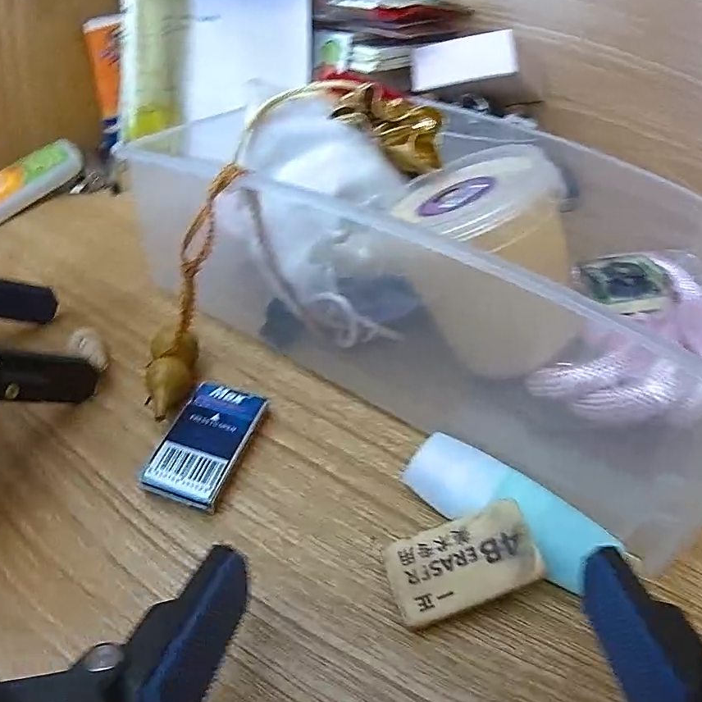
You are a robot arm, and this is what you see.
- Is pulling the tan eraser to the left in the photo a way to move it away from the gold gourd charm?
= no
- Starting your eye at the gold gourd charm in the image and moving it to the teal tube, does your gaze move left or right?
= right
